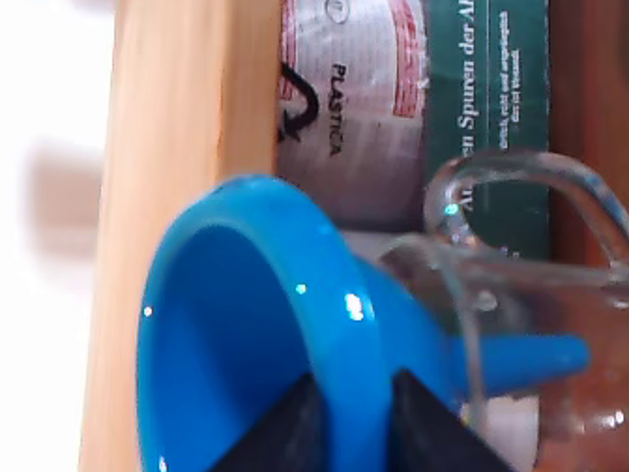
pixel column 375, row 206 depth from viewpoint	30.6 centimetres
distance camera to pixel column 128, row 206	38.5 centimetres
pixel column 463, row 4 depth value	30.5 centimetres
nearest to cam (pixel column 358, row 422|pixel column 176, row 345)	Pixel column 358, row 422
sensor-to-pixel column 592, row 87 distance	29.6 centimetres
